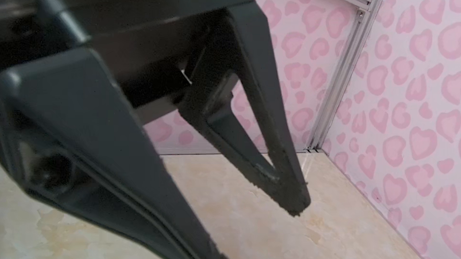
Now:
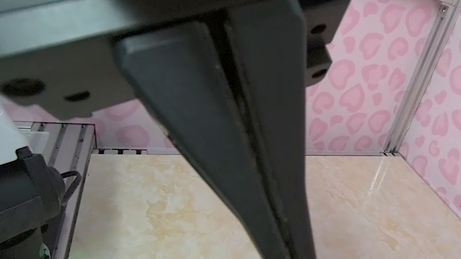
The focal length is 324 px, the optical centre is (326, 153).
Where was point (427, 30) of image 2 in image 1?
[346, 32]
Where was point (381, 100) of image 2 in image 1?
[304, 98]
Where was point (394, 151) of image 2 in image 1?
[318, 148]
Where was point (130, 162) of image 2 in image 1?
hidden
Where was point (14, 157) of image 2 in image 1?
out of view
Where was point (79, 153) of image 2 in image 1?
out of view
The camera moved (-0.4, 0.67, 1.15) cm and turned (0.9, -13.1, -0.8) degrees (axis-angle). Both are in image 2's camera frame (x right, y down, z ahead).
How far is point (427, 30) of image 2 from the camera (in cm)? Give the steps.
Match in image 1: (346, 32)
Lens distortion: small, but non-square pixels can throw off triangulation
Estimated depth ≈ 81.2 cm
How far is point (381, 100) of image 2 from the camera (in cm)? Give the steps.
Match in image 1: (304, 98)
Lens distortion: small
Corrected for the turn = (304, 98) rotated by (-0.9, 13.1, 0.8) degrees = (379, 103)
Disparity in y = 103 - 100 = 3 px, too small to triangulate
Estimated depth ≈ 87.3 cm
